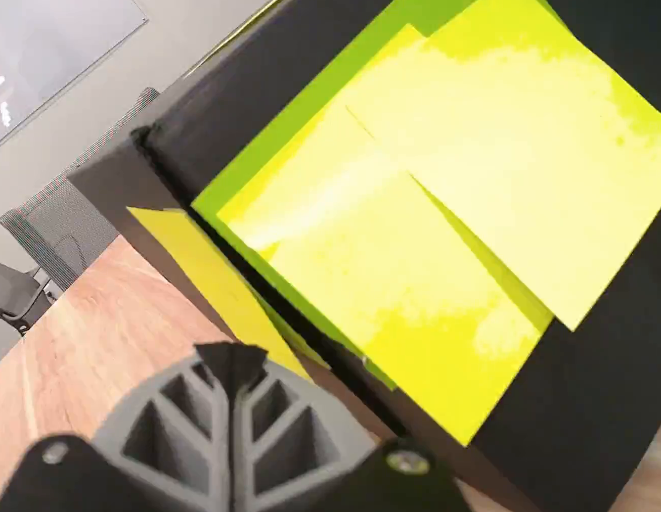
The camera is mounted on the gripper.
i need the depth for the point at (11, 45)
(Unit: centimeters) 213.9 centimeters
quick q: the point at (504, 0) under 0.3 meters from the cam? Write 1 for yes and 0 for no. 1
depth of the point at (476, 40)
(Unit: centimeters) 13.8 centimeters
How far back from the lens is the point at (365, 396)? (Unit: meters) 0.137 meters
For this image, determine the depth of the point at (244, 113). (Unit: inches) 4.5 inches
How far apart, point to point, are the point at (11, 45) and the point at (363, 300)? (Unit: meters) 2.796 meters
